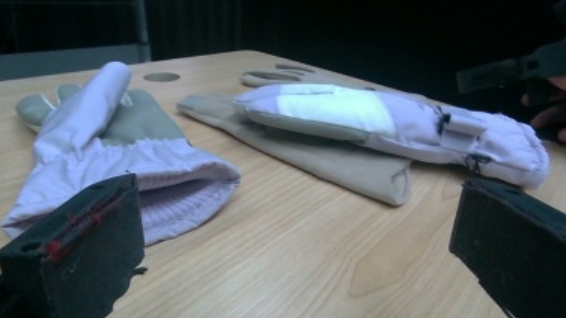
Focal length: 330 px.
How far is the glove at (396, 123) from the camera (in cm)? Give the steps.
Actual size ≈ 23.6 cm
Opposite edges: (255, 89), (546, 159)
Apparent size = √((546 - 255)² + (159 - 89)²) = 299 px
Depth = focal length · actual size / apparent size = 330 · 23.6 / 299 = 26.0 cm
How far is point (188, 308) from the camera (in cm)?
15.0
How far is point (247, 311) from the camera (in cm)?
15.0
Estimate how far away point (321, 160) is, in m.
0.267
